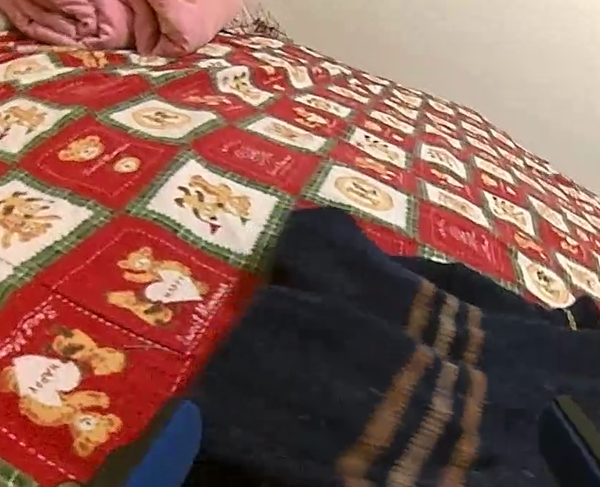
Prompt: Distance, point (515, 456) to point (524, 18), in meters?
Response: 1.993 m

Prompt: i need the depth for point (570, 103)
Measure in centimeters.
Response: 169.5 cm

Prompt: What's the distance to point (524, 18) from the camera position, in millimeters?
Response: 1561 mm

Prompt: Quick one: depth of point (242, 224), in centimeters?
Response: 27.1 cm

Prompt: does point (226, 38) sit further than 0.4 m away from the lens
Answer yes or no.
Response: yes

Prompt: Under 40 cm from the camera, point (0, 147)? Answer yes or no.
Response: yes

